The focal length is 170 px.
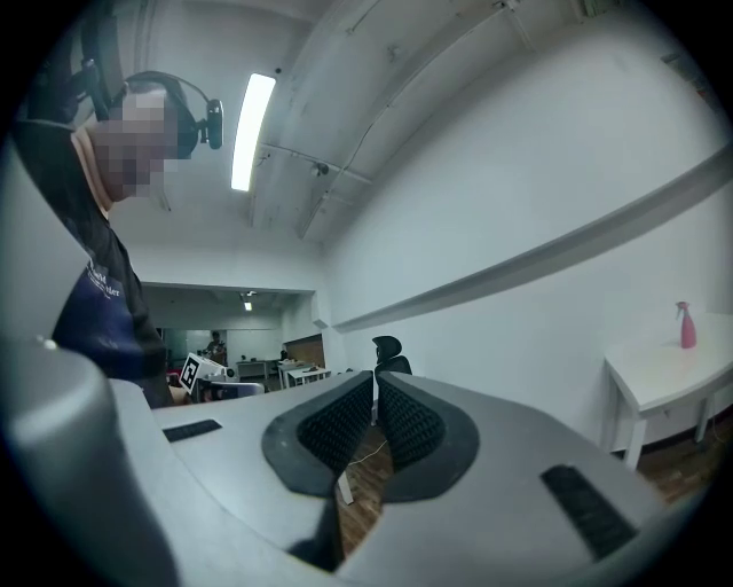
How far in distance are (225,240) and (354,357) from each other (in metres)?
2.73

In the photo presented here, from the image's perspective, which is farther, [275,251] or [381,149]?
[275,251]

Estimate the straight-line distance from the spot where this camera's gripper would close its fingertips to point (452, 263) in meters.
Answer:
1.23

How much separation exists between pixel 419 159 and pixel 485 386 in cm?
199.8

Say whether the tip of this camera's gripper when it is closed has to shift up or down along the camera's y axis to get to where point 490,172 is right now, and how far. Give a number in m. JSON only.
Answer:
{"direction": "up", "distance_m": 0.840}

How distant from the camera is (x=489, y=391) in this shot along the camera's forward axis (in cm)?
99.5

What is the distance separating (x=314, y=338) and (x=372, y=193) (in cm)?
331.3

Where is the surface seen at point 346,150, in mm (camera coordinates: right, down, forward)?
(-280, -1605, 1710)

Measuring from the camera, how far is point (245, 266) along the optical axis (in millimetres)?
2349

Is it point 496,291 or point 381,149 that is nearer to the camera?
point 496,291

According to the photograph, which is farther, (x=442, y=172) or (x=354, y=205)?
(x=354, y=205)

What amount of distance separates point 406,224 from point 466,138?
90.3 centimetres

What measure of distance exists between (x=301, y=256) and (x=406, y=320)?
2.20 m

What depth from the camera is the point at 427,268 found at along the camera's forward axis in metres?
1.34

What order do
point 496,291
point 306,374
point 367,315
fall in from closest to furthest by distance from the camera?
1. point 496,291
2. point 367,315
3. point 306,374

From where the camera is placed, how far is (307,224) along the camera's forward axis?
105.44 inches

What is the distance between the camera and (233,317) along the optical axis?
4311 millimetres

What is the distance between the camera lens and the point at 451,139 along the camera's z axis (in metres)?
1.12

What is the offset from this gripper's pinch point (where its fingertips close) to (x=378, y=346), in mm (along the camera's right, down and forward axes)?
(61, 339, 1030)

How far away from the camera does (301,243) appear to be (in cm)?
303.6

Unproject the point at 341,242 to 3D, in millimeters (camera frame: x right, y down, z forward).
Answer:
(-435, -702, 2580)

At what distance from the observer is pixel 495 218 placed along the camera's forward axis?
3.007 feet

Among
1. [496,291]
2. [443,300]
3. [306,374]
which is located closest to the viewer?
[496,291]

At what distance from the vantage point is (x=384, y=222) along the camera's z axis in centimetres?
179.4

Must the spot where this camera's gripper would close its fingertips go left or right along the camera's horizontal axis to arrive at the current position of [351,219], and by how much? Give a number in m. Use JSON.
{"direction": "left", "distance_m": 0.271}

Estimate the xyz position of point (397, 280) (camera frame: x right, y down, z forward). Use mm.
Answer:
(257, -78, 1609)

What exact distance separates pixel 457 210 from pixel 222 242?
314.7cm
